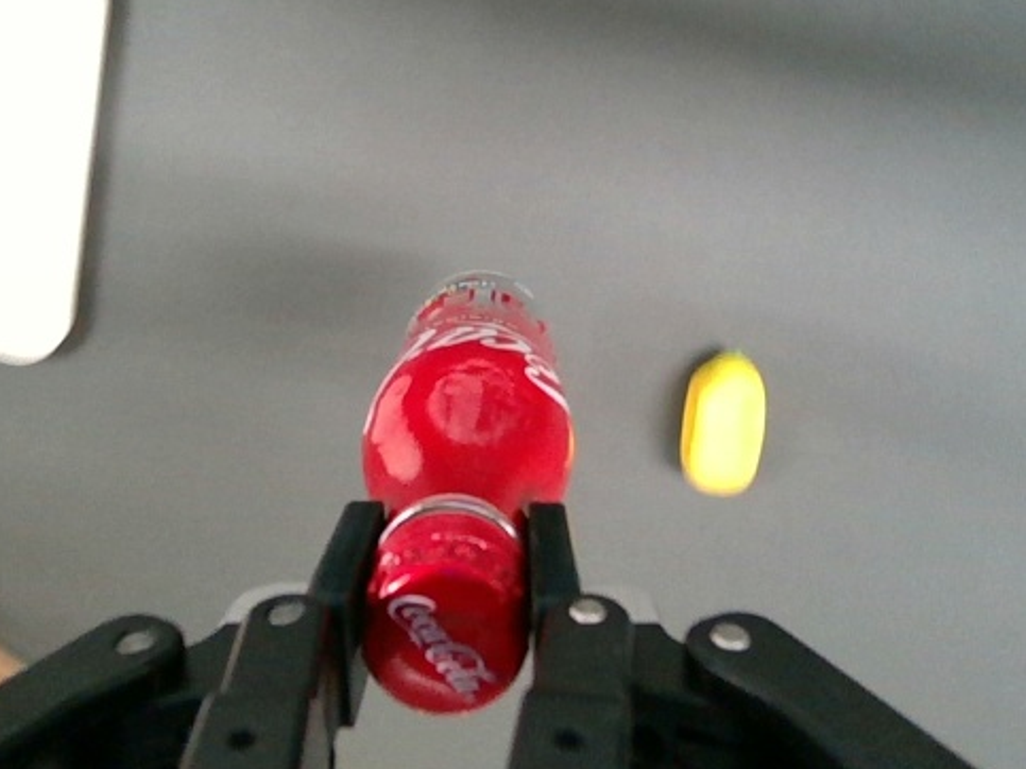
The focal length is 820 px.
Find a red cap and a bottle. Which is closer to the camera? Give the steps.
Red cap: at (447, 638), depth ≈ 12.0 cm
Bottle: at (470, 442), depth ≈ 16.6 cm
Depths: 12.0 < 16.6
Closer: red cap
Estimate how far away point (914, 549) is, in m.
0.550
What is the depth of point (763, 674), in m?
0.094
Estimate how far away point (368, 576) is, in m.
0.136
